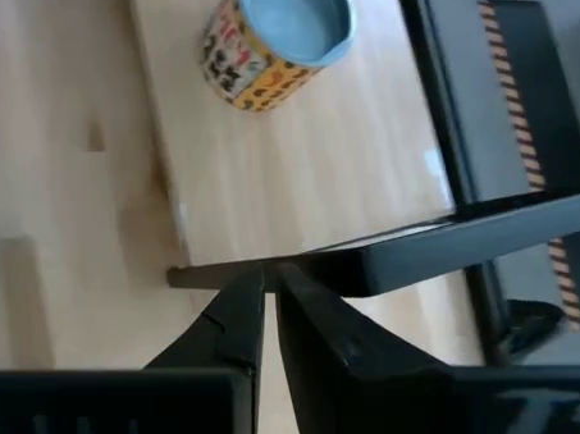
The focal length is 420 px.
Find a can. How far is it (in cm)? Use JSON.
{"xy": [279, 32], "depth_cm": 19.7}
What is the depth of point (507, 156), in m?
1.691
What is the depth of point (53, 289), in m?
0.230
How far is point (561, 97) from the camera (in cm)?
191.6
